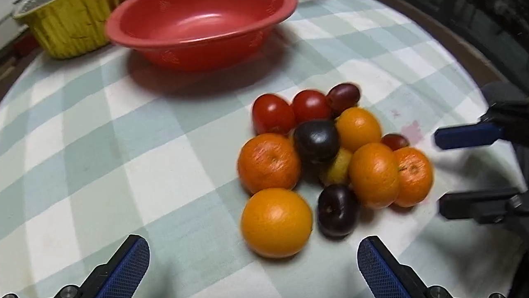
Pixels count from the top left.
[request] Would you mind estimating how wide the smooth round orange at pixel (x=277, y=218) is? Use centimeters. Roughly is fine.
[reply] 4
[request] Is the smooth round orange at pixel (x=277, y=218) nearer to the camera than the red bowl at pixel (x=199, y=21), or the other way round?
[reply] smooth round orange
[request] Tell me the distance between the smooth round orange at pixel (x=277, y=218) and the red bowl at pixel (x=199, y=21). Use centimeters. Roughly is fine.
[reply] 27
